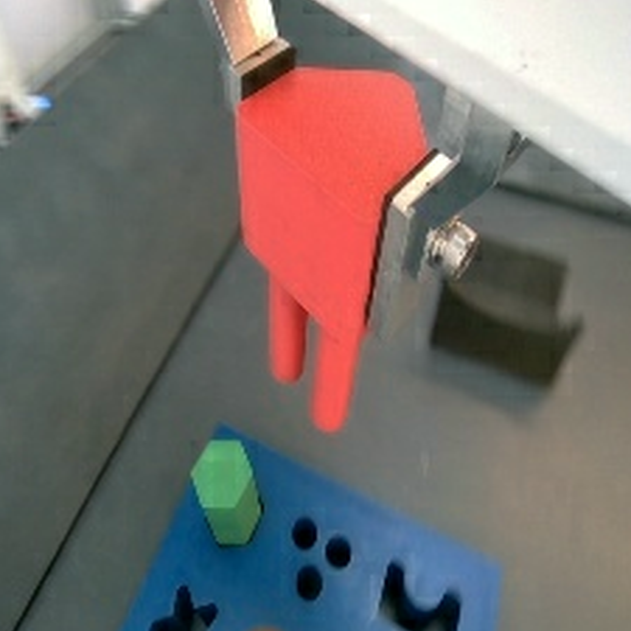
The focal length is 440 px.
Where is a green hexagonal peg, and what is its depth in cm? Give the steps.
Location: (225, 480)
Endpoints: (200, 499), (252, 486)
Span in pixels = sqrt((252 - 200)^2 + (499 - 486)^2) = 54 px
Real span ≈ 3.4 cm
Depth = focal length * real span / span in pixels = 440 * 3.4 / 54 = 27.7 cm
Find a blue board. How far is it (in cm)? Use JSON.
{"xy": [363, 593], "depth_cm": 30.0}
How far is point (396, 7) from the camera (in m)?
0.084
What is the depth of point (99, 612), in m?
0.351
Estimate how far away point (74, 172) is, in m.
0.427
